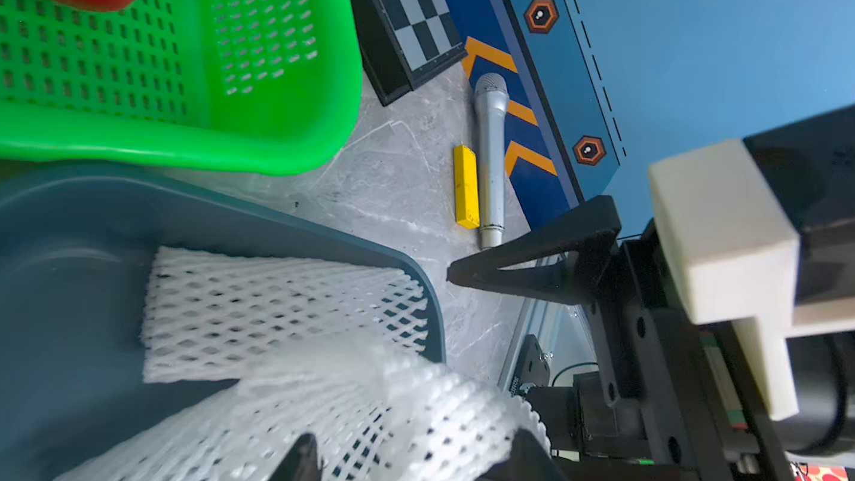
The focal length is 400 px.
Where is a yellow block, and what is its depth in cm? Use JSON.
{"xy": [464, 158], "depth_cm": 47.7}
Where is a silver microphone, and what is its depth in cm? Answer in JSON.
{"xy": [492, 98], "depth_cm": 52.8}
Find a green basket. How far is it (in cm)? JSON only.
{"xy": [213, 78], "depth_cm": 24.2}
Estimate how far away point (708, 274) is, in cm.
9.1
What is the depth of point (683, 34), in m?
0.504
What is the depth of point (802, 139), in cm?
9.3
